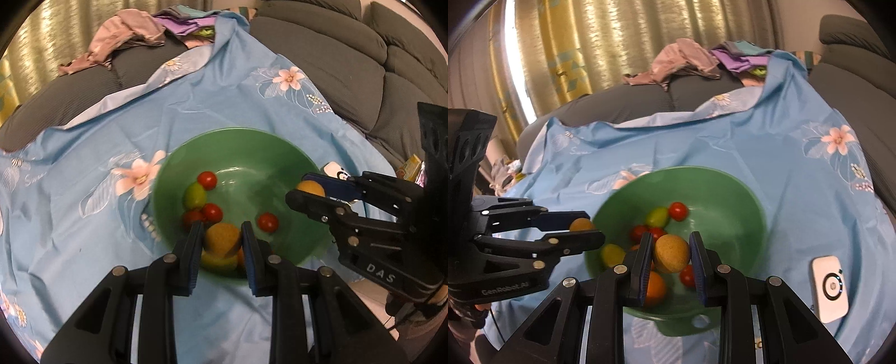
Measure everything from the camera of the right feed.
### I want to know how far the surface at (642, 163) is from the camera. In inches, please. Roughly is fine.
16

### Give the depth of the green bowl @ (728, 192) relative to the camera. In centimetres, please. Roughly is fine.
22

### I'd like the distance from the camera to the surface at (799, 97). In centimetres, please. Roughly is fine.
39

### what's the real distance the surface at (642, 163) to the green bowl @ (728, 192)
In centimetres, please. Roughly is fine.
25

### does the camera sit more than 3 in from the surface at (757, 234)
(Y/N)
Y

